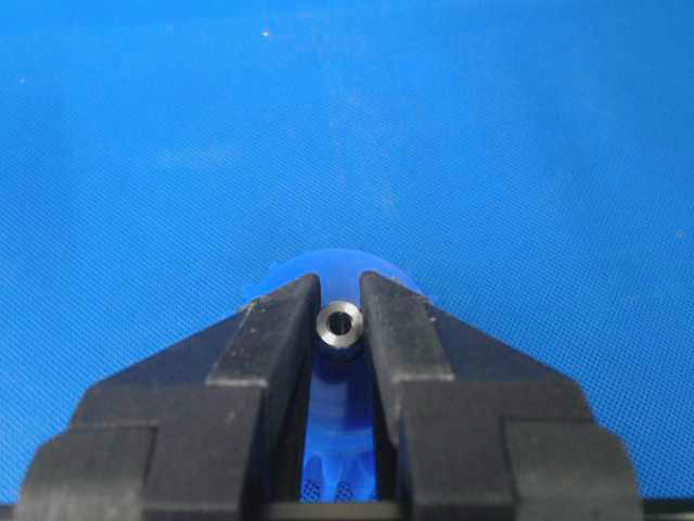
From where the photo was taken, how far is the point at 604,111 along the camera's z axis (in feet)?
0.854

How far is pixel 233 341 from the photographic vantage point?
0.358ft

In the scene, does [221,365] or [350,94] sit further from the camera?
[350,94]

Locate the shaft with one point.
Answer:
(339, 323)

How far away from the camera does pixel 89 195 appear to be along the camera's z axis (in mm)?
233

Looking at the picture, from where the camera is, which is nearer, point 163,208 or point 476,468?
point 476,468

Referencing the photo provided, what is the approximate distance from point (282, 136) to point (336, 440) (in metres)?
0.128

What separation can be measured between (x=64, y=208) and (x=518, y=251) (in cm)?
14.8

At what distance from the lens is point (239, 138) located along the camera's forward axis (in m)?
0.247

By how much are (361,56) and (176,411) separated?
0.207 metres

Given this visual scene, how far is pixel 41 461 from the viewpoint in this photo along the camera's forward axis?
0.267 ft

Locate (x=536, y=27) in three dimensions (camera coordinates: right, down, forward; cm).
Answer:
(7.7, -9.7, 28.1)

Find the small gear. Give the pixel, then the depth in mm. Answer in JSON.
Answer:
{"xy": [324, 267], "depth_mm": 166}

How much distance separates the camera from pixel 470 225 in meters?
0.233

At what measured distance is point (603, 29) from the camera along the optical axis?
11.09 inches

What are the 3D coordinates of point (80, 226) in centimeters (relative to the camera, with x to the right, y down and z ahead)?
(-8.4, -1.4, 22.7)

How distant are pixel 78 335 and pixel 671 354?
0.581ft

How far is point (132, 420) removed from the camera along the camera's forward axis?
8.8 cm
